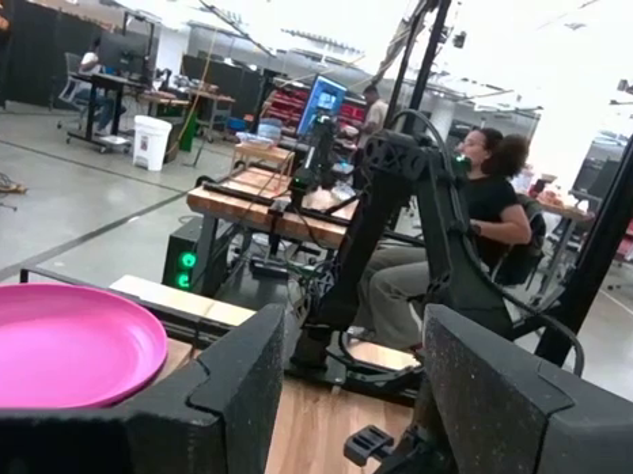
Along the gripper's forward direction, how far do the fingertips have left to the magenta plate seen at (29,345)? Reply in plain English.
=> Roughly 22.5 cm ahead of the tips.
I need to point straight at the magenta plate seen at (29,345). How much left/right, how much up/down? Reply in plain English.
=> Needs 26.1 cm left and 15.0 cm down to point at the magenta plate seen at (29,345).
